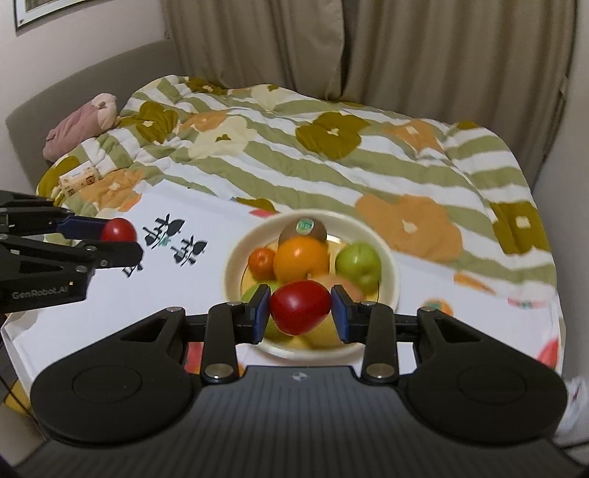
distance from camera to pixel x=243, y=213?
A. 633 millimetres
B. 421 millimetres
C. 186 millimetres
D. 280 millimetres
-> B
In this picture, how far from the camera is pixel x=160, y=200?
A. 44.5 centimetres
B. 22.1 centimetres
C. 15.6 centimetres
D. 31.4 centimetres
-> A
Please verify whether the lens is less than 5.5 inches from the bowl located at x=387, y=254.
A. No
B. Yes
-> A
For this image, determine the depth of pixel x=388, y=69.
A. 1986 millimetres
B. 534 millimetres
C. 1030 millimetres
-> C
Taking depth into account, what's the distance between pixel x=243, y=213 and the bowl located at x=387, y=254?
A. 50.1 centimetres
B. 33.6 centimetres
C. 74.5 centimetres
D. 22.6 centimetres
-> D
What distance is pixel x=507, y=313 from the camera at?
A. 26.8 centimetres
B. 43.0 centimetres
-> A
